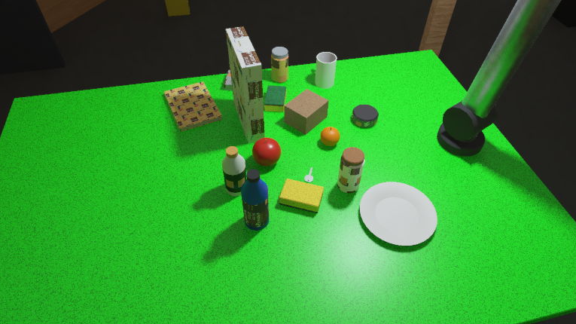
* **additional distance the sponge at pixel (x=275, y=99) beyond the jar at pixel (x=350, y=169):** 298 mm.
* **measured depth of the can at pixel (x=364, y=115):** 1294 mm.
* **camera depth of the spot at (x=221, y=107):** 1366 mm.
